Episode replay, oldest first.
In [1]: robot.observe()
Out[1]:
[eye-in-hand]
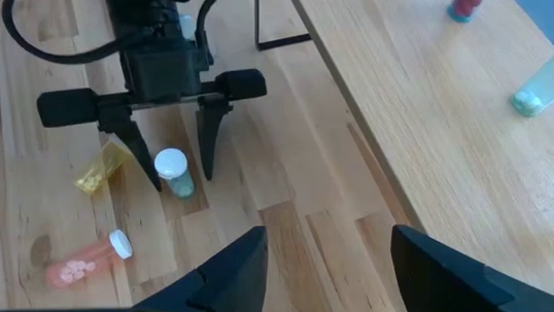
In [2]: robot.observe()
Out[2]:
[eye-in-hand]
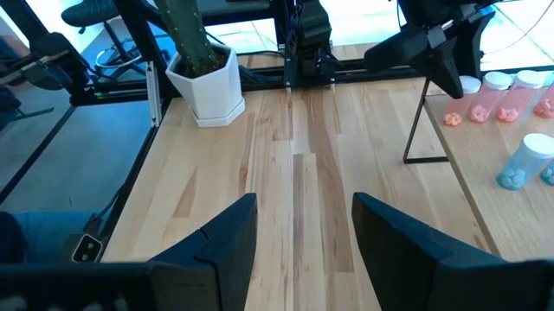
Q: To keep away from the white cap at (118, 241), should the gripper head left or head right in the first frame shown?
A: right
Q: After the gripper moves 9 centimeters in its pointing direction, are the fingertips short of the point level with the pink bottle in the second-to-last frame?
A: yep
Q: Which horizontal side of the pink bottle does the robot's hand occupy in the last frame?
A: left
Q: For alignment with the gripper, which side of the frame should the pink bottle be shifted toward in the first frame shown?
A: right
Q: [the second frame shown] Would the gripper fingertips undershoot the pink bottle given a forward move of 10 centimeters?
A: yep
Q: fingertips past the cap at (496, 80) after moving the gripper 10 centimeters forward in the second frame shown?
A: nope
